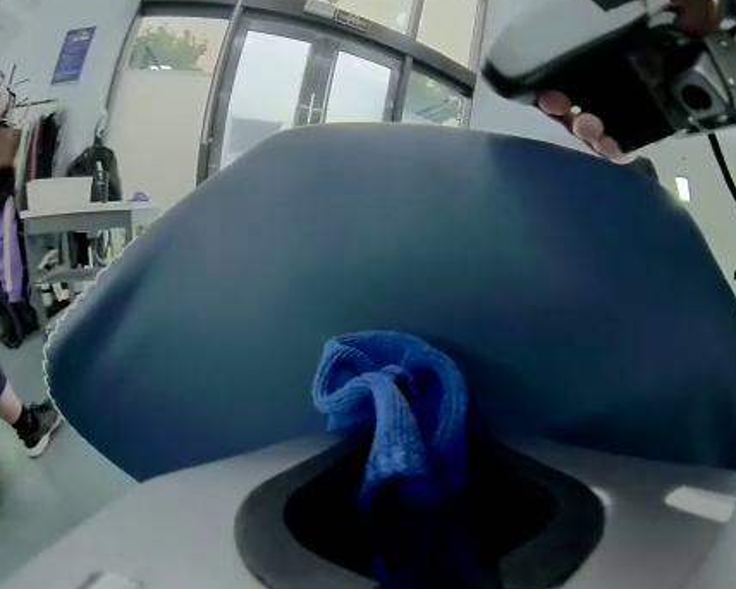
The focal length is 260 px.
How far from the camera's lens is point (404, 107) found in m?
2.43

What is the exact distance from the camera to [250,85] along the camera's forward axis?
1.88 meters

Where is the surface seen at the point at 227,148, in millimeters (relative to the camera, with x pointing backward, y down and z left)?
(-2003, -1220, 1230)

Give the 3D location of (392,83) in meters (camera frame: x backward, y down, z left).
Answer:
(-2.287, -2.196, -0.167)

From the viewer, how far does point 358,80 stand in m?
2.17

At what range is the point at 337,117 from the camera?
2.24 metres

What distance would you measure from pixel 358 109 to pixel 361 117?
3.57 inches

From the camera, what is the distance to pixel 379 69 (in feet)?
7.20

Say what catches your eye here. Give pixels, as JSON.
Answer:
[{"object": "bunched blue terry cloth", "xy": [387, 409]}]

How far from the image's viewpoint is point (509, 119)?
2332 mm

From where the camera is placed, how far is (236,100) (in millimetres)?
1888

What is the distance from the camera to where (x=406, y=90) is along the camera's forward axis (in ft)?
7.66
